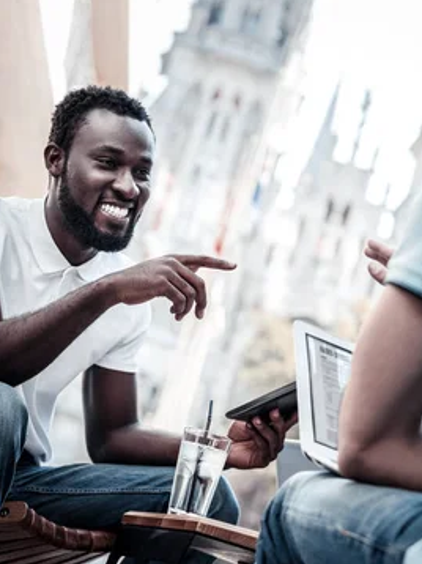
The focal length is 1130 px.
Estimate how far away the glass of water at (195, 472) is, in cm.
196.2
